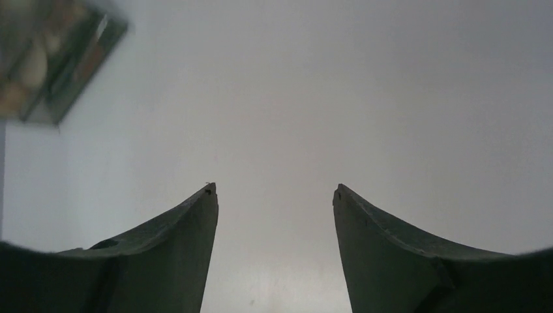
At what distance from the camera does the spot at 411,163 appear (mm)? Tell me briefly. The spot at 411,163 sits 298 mm from the camera.
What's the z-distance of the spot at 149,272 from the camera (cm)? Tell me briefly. The spot at 149,272 has a depth from the camera of 6 cm.
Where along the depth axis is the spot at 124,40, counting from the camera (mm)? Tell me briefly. The camera sees the spot at 124,40 at a depth of 466 mm.
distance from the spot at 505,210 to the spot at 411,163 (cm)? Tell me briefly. The estimated distance from the spot at 411,163 to the spot at 505,210 is 9 cm.
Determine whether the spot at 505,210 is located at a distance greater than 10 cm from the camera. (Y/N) Y
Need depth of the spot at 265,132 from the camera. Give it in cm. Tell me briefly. The estimated depth of the spot at 265,132 from the camera is 36 cm.
